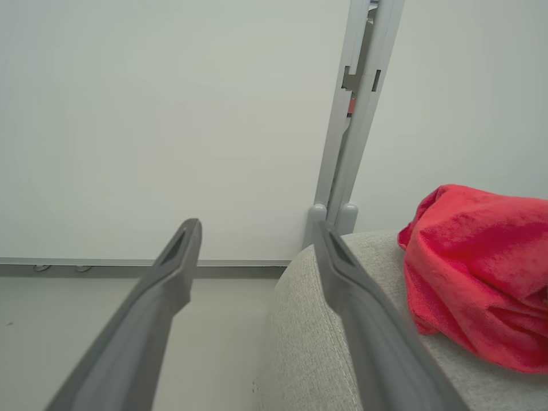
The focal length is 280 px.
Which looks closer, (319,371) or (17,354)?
(319,371)

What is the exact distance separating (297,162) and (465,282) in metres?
0.43

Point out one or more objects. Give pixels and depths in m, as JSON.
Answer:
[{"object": "grey metal post", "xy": [355, 113], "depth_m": 0.550}, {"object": "pale wall", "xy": [110, 113], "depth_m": 0.489}]

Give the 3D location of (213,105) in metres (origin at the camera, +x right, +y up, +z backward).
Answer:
(-0.109, 0.181, -0.508)

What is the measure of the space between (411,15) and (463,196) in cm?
39.9

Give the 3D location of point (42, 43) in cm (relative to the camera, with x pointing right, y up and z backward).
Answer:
(-37.5, 26.6, -42.5)

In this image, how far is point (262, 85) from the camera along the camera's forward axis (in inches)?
19.85

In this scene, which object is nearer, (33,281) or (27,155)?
(27,155)

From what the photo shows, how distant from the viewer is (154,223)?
603mm

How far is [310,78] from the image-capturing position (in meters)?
0.51

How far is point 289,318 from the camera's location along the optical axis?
290 millimetres

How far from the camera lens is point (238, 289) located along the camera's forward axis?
2.338ft

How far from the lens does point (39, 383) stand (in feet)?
1.45

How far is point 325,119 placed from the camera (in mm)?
547

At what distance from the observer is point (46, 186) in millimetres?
533

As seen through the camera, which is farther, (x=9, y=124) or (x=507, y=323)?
(x=9, y=124)

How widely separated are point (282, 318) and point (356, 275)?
0.25 meters

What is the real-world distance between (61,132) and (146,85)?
0.616 ft
